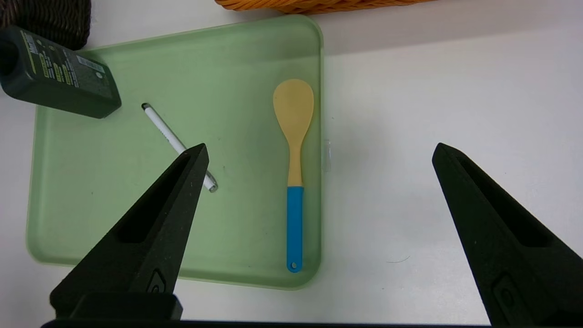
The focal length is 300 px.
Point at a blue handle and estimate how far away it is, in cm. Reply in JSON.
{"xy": [294, 190], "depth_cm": 27.5}
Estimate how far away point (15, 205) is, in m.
0.395
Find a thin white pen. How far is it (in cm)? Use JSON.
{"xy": [211, 186], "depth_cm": 30.7}
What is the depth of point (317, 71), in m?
0.298
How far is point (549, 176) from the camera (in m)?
0.238
